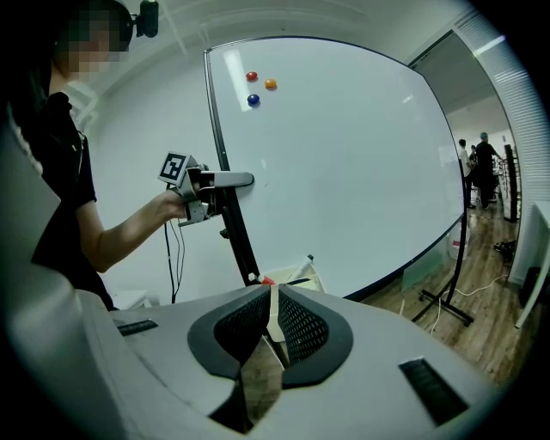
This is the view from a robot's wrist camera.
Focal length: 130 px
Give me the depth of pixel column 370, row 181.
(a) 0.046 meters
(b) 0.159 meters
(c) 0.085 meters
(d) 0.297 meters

d

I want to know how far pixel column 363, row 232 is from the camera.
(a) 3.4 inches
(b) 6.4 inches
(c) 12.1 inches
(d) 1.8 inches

c

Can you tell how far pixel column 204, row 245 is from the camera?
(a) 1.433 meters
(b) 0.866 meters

b

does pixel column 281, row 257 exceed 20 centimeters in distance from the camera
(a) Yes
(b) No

a

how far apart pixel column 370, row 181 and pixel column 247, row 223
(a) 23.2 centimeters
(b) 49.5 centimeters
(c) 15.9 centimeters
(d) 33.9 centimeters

d

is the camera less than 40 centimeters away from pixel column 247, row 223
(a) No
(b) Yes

b

